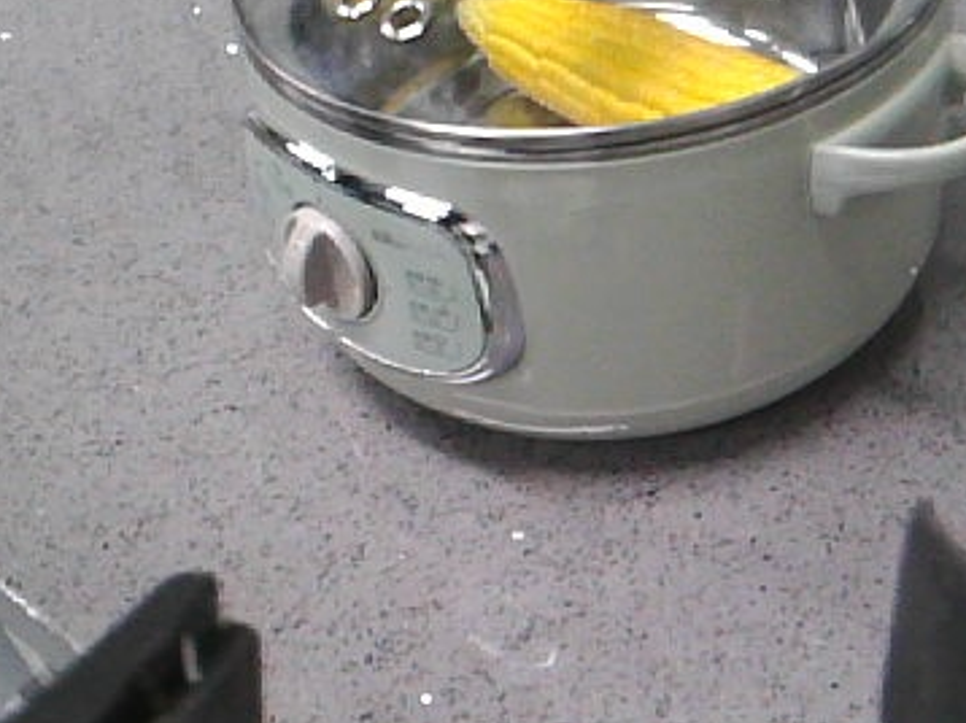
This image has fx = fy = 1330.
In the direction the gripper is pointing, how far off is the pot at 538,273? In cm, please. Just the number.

25.9

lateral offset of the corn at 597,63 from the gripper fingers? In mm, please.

right by 15

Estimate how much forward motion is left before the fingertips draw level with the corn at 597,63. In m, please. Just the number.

0.377

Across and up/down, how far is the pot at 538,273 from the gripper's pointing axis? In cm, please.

left by 0.5 / down by 5.6

